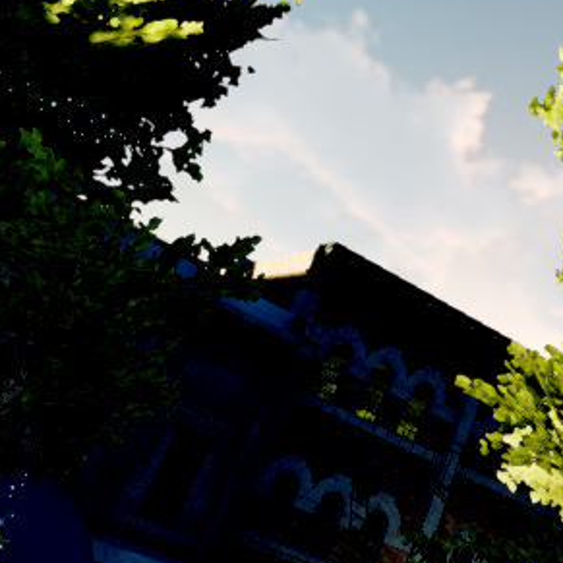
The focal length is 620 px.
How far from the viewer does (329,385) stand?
1186 centimetres

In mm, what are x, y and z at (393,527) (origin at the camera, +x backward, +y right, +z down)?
(-11993, 2159, 4505)

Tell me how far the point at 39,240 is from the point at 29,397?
182cm

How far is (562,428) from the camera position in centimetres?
894

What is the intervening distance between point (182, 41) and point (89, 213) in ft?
9.71

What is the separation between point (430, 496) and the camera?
40.1ft

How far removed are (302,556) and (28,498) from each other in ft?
17.3

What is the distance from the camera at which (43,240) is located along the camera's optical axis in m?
4.60

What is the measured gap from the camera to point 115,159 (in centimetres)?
765

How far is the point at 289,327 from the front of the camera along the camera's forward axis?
988 centimetres

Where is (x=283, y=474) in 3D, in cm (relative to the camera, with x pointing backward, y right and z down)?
(-1154, 9, 338)

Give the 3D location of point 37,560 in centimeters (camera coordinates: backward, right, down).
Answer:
(-628, -225, 256)

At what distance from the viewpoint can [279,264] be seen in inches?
565

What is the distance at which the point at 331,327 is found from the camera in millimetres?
11715

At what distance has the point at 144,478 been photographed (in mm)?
9677
